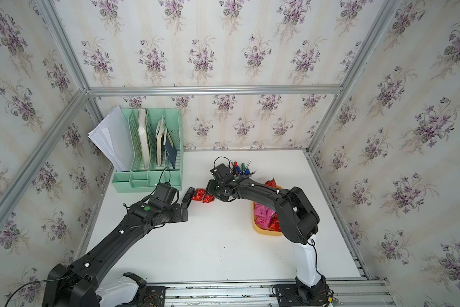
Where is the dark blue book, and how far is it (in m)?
(170, 148), 1.115 m
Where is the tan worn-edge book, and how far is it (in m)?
(159, 135), 1.000 m
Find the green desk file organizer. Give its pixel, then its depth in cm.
(156, 137), 99.9 cm
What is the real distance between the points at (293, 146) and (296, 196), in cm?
81.5
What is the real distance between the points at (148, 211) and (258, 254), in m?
0.524
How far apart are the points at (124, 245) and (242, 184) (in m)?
0.409
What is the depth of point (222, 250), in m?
0.854
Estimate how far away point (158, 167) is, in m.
1.144
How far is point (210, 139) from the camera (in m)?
1.228
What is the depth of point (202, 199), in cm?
99.2
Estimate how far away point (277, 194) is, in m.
0.588
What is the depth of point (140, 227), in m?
0.524
